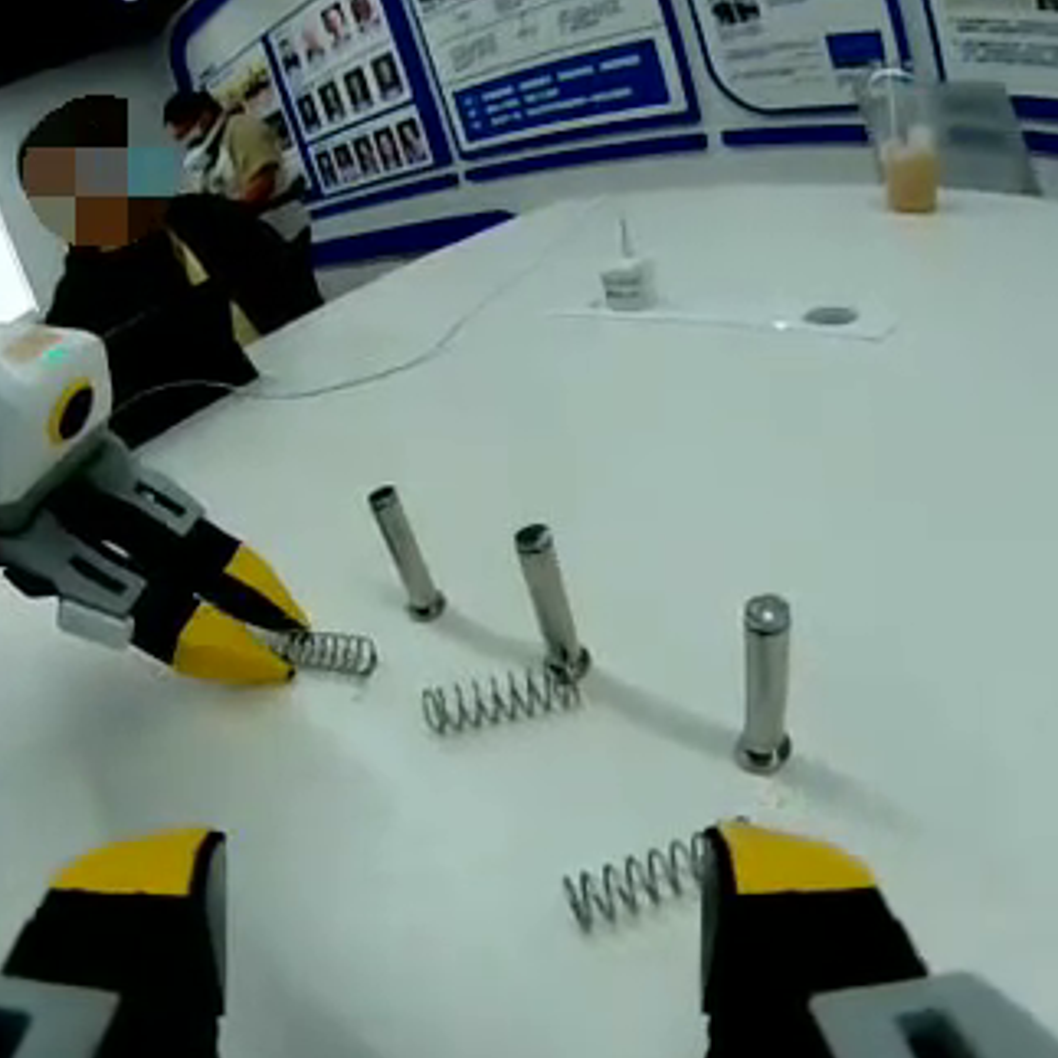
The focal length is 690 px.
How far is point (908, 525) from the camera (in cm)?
23.9
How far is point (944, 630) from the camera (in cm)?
19.2
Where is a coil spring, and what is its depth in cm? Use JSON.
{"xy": [496, 699], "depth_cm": 22.9}
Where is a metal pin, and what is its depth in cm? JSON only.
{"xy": [568, 660], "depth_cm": 23.0}
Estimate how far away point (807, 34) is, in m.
1.51
